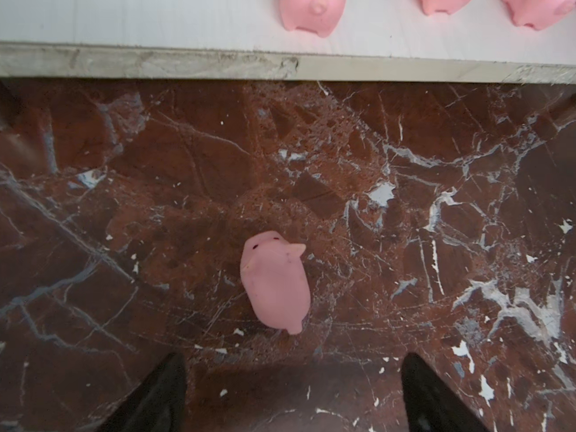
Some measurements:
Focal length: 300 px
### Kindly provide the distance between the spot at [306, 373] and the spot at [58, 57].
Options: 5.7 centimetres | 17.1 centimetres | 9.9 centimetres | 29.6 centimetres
17.1 centimetres

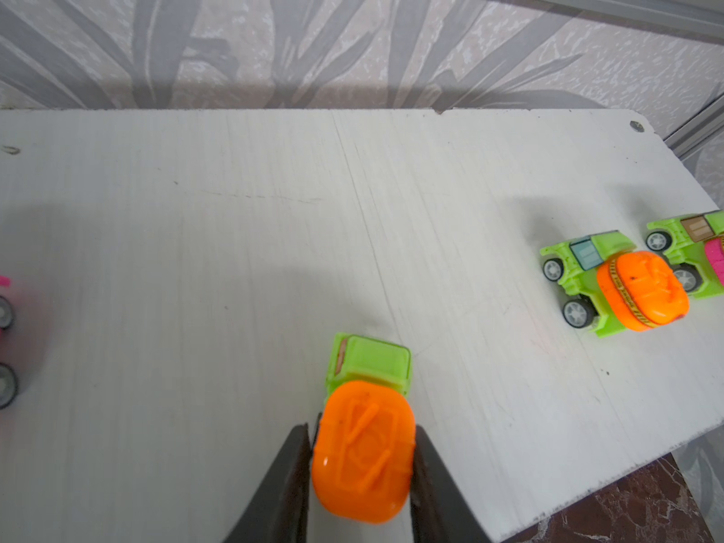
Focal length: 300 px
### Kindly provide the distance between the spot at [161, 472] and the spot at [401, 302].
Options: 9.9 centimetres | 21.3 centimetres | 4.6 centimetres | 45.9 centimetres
9.9 centimetres

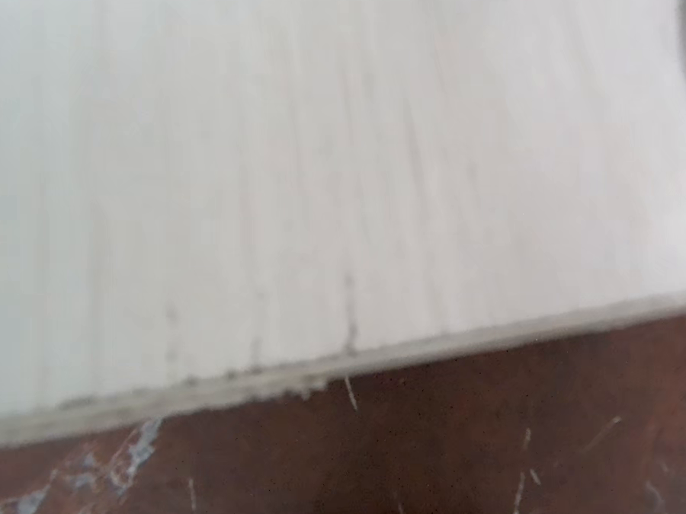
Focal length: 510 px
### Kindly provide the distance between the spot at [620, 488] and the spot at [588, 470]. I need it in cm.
0.7 centimetres.

